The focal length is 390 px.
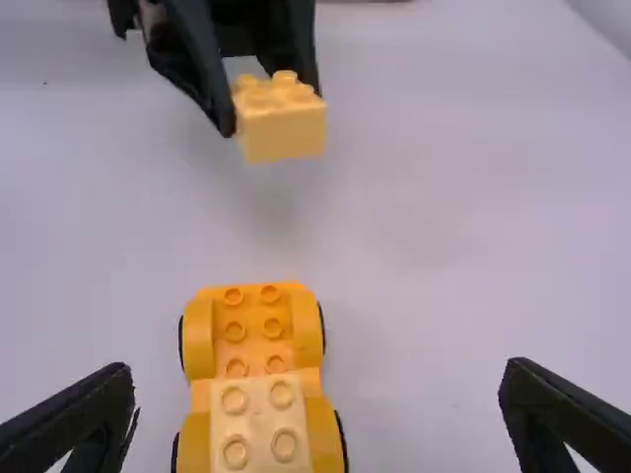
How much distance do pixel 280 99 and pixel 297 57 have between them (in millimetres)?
27

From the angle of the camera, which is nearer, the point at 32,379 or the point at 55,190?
the point at 32,379

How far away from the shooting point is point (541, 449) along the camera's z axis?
8.1 cm

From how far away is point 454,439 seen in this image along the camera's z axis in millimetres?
171

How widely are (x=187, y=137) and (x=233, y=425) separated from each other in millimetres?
196

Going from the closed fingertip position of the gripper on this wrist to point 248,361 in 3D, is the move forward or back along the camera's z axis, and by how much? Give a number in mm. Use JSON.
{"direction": "forward", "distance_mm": 63}

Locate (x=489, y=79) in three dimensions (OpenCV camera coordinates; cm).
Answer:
(15.5, -14.6, 34.5)

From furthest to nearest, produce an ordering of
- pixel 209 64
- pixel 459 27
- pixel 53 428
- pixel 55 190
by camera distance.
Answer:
pixel 459 27
pixel 55 190
pixel 209 64
pixel 53 428

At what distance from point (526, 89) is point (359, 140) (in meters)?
0.182

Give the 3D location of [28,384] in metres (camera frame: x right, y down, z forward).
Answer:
(-0.125, 0.062, 0.165)

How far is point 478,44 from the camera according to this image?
38.0 cm

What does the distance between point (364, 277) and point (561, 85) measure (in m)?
0.295

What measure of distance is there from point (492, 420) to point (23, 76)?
0.373 m

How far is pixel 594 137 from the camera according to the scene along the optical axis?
31.3 centimetres

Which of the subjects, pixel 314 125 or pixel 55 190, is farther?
pixel 55 190

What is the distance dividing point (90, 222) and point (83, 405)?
0.167m

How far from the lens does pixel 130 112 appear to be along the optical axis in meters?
0.269

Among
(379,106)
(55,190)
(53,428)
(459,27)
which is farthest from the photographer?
(459,27)

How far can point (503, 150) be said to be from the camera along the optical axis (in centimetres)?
29.1

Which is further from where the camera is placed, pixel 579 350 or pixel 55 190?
pixel 55 190

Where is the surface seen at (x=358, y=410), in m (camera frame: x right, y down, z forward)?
(0.019, 0.076, 0.174)

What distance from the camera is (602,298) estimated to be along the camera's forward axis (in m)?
0.223

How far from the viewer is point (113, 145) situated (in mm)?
250

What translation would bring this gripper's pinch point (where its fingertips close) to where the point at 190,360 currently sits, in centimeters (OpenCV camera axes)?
(-5.0, 1.2, 5.5)

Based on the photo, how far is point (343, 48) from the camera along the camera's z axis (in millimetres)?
347

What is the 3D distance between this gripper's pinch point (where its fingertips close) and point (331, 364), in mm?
93

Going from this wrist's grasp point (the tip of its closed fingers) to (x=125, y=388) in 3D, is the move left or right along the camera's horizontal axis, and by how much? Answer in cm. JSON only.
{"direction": "left", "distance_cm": 4.7}
